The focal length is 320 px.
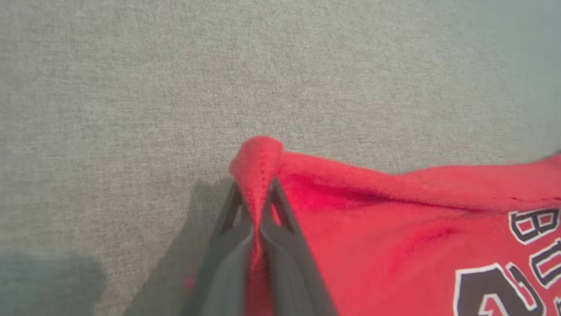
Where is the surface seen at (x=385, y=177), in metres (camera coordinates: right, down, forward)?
(0.056, 0.010, 0.173)

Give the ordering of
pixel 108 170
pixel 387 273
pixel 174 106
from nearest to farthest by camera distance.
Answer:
pixel 108 170
pixel 174 106
pixel 387 273

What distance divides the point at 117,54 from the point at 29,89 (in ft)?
0.122

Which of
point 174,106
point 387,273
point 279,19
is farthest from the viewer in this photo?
point 279,19

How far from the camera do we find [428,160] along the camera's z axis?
0.218 metres

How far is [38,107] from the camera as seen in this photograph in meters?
0.110

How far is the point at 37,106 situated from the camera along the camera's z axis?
110mm

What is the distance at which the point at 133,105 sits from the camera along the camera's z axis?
12.9cm

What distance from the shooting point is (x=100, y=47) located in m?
0.130

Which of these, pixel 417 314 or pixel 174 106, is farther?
pixel 417 314

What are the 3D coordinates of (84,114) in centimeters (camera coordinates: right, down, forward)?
(-7.6, -1.7, 11.8)

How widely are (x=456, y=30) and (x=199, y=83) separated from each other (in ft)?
0.955

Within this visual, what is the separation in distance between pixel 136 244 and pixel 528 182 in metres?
0.278

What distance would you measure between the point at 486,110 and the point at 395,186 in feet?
0.573

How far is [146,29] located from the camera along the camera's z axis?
0.474 ft

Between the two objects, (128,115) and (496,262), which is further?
(496,262)

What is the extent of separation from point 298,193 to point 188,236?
0.052m

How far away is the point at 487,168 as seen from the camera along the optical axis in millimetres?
236

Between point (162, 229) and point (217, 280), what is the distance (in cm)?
6.2

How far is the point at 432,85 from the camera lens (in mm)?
255

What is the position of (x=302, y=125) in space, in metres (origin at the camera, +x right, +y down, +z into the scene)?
(0.012, -0.017, 0.171)

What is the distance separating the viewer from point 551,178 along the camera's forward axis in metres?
0.261

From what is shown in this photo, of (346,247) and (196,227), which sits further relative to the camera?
(346,247)
